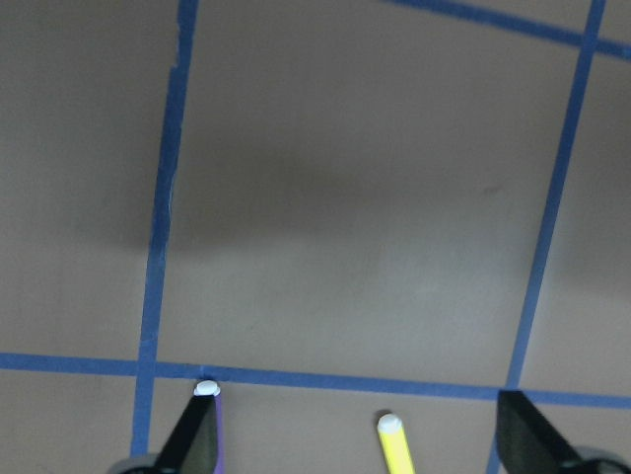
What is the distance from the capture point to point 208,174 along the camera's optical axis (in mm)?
242

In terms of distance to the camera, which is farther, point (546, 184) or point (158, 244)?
point (546, 184)

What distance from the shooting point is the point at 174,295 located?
0.253 meters

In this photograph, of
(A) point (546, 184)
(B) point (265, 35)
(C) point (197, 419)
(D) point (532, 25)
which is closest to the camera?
(C) point (197, 419)

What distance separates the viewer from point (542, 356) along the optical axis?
1.005 ft

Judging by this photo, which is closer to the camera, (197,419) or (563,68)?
(197,419)

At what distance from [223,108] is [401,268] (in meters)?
0.135

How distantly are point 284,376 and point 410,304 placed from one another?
88mm

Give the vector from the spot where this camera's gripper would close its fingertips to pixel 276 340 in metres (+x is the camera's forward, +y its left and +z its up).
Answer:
(0.109, 0.037, -0.003)

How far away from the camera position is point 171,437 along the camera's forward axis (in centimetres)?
11.9

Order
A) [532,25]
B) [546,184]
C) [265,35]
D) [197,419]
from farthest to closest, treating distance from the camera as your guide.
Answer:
[546,184] > [532,25] > [265,35] > [197,419]

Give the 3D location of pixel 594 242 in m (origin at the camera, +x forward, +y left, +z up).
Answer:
(0.294, -0.177, -0.004)

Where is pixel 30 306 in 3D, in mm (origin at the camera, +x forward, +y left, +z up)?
(241, 154, -37)

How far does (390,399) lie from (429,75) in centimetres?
19.9

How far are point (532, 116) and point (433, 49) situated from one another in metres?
0.072

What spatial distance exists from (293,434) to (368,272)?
113 millimetres

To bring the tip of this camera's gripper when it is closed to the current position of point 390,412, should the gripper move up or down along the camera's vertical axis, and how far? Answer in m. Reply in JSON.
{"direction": "down", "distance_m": 0.055}

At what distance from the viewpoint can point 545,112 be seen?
26.5 centimetres

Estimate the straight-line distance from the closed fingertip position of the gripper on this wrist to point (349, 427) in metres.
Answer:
0.145

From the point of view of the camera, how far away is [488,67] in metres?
0.254

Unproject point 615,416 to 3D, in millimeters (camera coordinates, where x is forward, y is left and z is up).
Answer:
(336, -220, -133)

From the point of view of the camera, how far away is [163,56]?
0.227m

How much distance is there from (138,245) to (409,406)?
196mm

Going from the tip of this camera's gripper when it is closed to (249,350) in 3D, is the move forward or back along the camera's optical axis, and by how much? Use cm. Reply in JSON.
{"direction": "forward", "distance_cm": 10.7}

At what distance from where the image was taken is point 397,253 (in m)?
0.270

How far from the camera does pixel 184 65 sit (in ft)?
0.754

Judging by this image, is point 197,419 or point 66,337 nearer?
point 197,419
